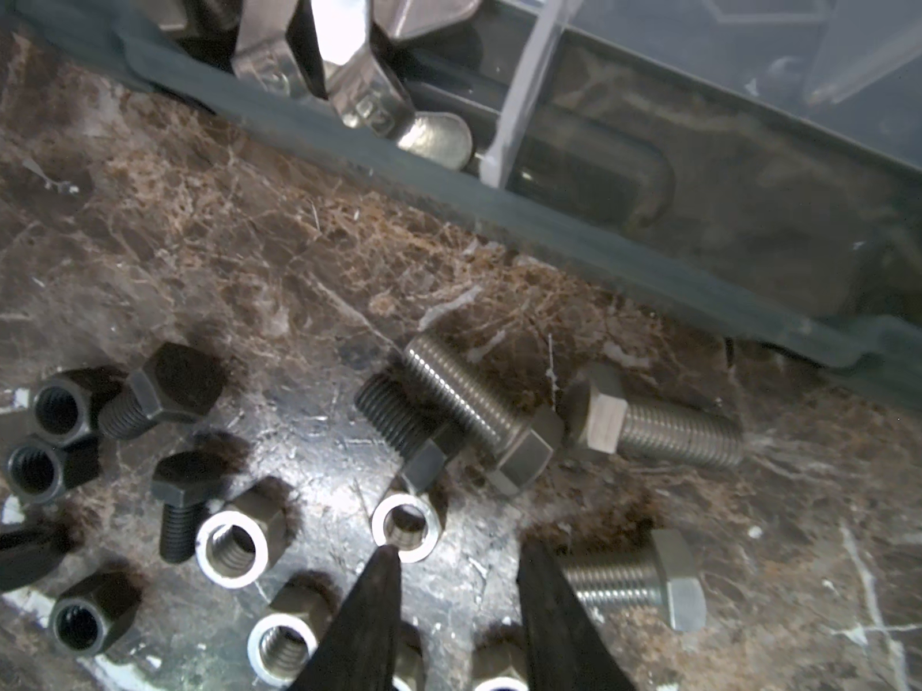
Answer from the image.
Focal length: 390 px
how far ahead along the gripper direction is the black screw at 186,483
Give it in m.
The approach depth from the fingertips to the black screw at 186,483 is about 0.025 m.

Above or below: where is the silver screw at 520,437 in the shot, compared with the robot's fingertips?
In the shot, the silver screw at 520,437 is above the robot's fingertips.

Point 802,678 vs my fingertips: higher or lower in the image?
In the image, point 802,678 appears lower than the fingertips.

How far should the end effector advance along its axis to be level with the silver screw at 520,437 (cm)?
The remaining forward travel before the fingers are even with the silver screw at 520,437 is 2.1 cm.

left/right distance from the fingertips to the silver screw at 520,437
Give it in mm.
The side offset from the fingertips to the silver screw at 520,437 works out to 16 mm to the right.

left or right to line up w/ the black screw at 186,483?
With respect to the fingers, the black screw at 186,483 is located on the left.

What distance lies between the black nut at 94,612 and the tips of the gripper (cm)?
The black nut at 94,612 lies roughly 12.9 cm from the fingertips.

